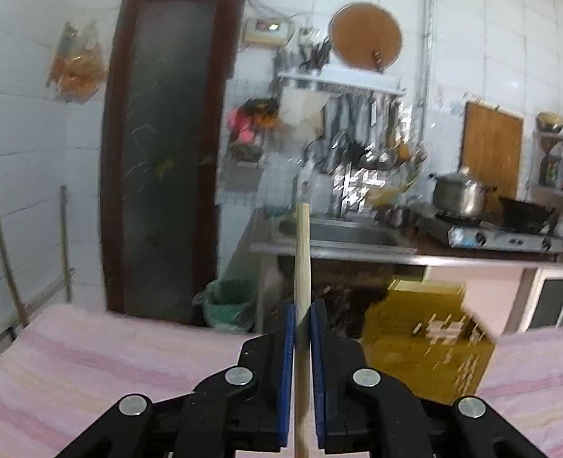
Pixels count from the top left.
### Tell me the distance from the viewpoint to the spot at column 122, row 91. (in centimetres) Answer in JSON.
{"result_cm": 146.6}

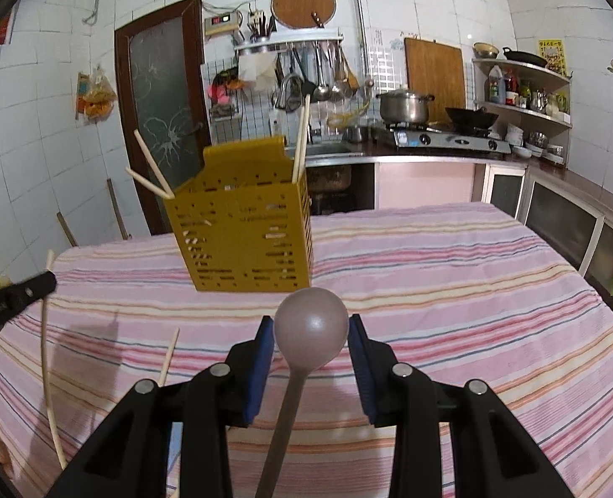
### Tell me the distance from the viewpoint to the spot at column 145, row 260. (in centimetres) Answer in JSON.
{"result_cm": 38.4}

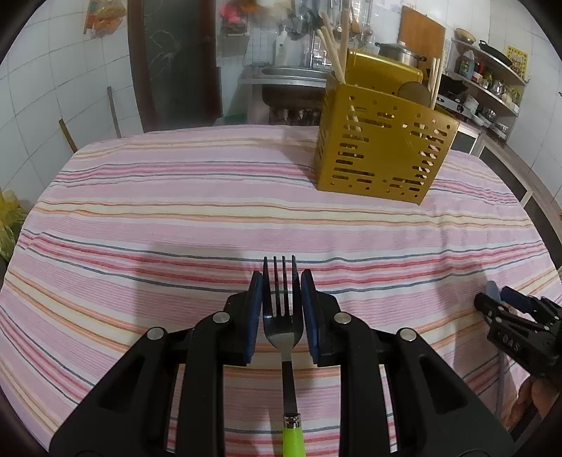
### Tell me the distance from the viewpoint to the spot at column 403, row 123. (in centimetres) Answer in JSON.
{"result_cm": 18.0}

